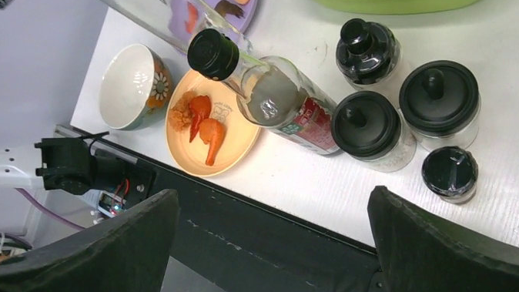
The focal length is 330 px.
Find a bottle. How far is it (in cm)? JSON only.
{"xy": [282, 101], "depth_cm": 28.2}
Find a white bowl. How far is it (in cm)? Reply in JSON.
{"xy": [137, 82], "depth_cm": 62.6}
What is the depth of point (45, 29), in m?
0.76
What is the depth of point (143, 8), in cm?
29.7
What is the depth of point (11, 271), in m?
0.06
